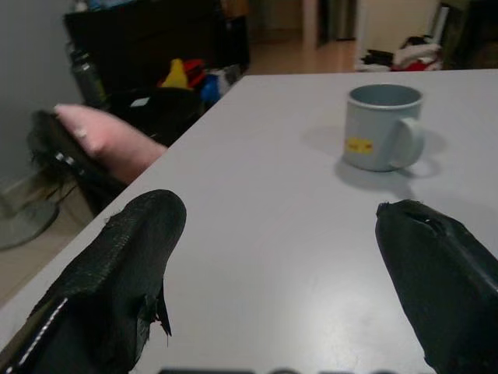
> Set the gripper width for the mug: how wide is it in millimetres?
78
> From the camera, how far is the mug in millimetres?
337
